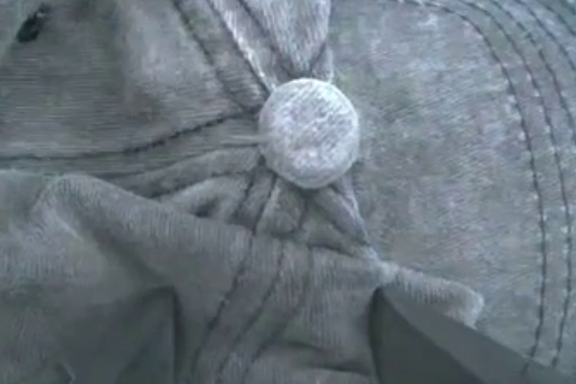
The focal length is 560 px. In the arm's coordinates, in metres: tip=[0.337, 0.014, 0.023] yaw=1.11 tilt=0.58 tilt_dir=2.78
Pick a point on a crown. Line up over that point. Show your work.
Crown: at (264, 276)
Going straight down, the gripper lands at: (279, 313)
Error right in the picture ≈ -0.003 m
Error up in the picture ≈ 0.005 m
Picture right, in the arm's axes = (cos(yaw), sin(yaw)) = (cos(1.11), sin(1.11)) = (0.445, 0.896)
Picture up, in the arm's axes = (-sin(yaw), cos(yaw)) = (-0.896, 0.445)
Move = error right × picture right + error up × picture up = -0.003 × (0.445, 0.896) + 0.005 × (-0.896, 0.445) = (-0.006, 0.000) m
New position = tip + move = (0.337, 0.014) + (-0.006, 0.000) = (0.331, 0.014) m
Distance to move = √((-0.006)² + 0.000²) = 0.006 m
Lined up before the move (within 0.02 m)? 0.006 < 0.02, so yes
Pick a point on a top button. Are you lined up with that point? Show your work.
Top button: at (309, 131)
Going straight down, the gripper lands at: (279, 313)
Error right in the picture ≈ 0.005 m
Error up in the picture ≈ 0.032 m
Picture right, in the arm's axes = (cos(yaw), sin(yaw)) = (cos(1.11), sin(1.11)) = (0.445, 0.896)
Picture up, in the arm's axes = (-sin(yaw), cos(yaw)) = (-0.896, 0.445)
Move = error right × picture right + error up × picture up = 0.005 × (0.445, 0.896) + 0.032 × (-0.896, 0.445) = (-0.026, 0.019) m
New position = tip + move = (0.337, 0.014) + (-0.026, 0.019) = (0.311, 0.033) m
Distance to move = √((-0.026)² + 0.019²) = 0.032 m
Lined up (within 0.02 m)? 0.032 ≥ 0.02, so no
